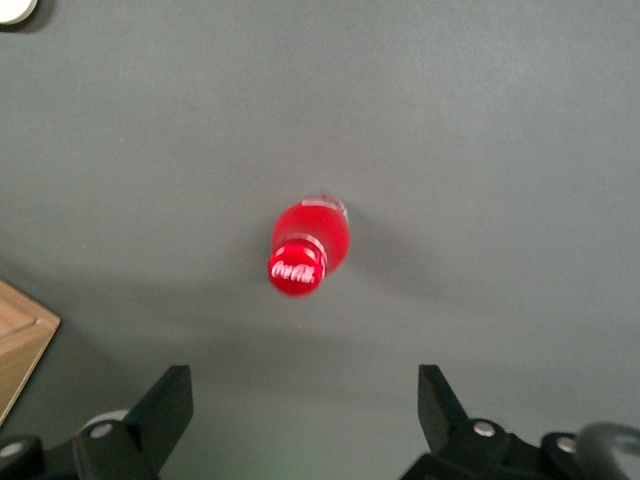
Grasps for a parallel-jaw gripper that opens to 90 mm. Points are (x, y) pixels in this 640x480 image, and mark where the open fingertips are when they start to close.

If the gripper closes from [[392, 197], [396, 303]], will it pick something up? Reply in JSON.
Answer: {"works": false, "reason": "misses"}

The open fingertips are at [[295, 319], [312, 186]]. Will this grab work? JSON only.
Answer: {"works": true}

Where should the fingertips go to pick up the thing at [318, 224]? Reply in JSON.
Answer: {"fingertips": [[258, 241], [347, 264]]}

